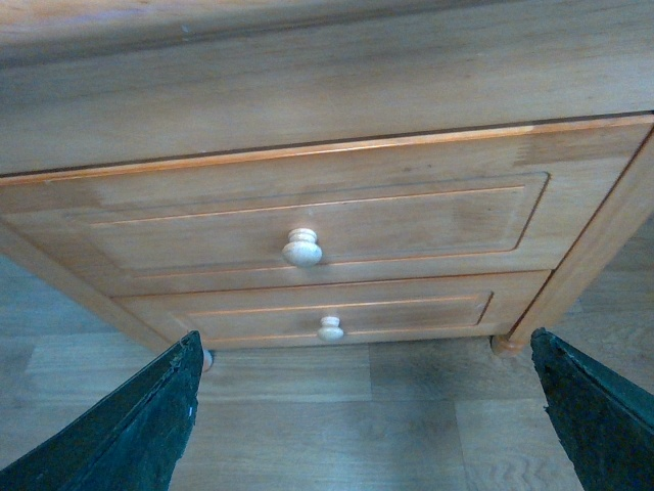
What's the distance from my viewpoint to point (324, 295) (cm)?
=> around 34.6 cm
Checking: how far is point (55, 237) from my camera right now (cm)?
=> around 27.1 cm
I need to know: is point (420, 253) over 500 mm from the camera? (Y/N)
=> N
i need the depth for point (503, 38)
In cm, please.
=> around 15.5 cm
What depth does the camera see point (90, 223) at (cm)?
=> around 25.6 cm
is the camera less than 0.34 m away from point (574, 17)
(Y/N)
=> Y
